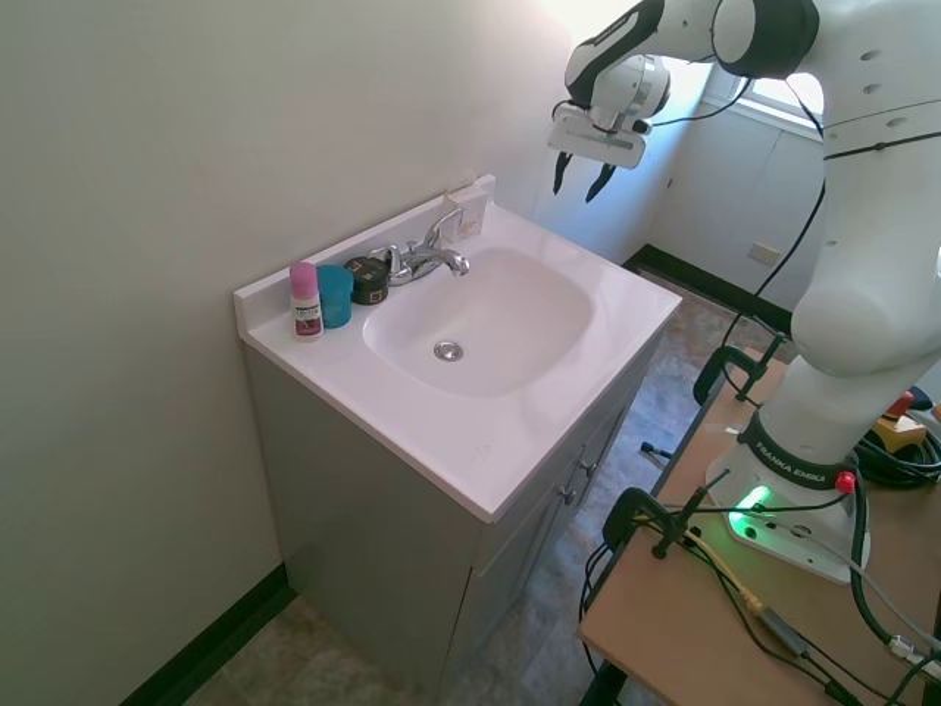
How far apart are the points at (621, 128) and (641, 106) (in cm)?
12.4
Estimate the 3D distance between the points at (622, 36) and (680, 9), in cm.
9.4
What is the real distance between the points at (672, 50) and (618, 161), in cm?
36.8
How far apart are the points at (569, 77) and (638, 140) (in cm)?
23.9
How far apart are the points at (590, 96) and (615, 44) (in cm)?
10.8
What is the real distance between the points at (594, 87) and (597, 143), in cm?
20.6
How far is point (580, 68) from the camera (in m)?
0.939
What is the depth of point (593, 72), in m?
0.913
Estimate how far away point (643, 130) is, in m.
1.111
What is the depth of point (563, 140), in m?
1.139
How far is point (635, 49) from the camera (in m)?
0.832
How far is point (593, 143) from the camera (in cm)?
114.4
